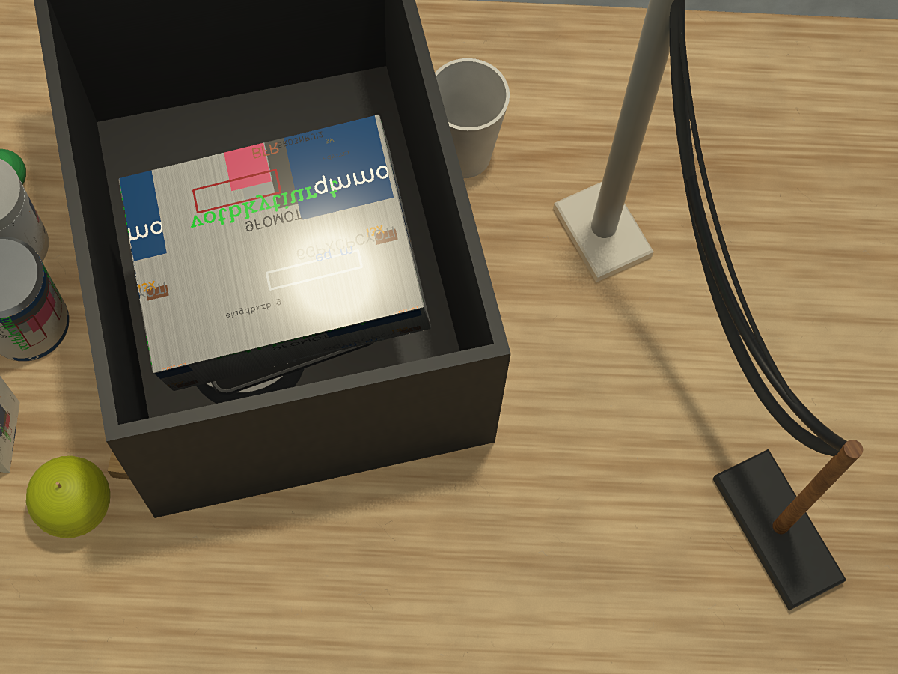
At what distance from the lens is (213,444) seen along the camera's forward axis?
1.138 m

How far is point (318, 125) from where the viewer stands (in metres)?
1.418

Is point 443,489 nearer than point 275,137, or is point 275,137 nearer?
point 443,489

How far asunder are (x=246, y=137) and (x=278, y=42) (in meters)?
0.100

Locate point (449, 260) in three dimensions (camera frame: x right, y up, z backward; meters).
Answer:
(0.000, 0.065, -1.273)

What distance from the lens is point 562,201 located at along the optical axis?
4.535 feet

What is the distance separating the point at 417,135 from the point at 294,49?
162 mm

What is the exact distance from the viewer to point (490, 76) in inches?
52.38

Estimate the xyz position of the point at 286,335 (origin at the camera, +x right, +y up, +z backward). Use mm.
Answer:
(-124, 1, -1149)

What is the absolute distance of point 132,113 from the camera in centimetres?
141.5

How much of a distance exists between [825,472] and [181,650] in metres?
0.540

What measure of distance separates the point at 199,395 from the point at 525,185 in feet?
1.181

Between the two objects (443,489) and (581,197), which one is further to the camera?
(581,197)

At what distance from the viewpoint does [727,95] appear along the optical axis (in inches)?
56.87

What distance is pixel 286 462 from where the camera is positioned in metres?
1.222

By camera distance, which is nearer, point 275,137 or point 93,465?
point 93,465

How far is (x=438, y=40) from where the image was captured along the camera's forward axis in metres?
1.459
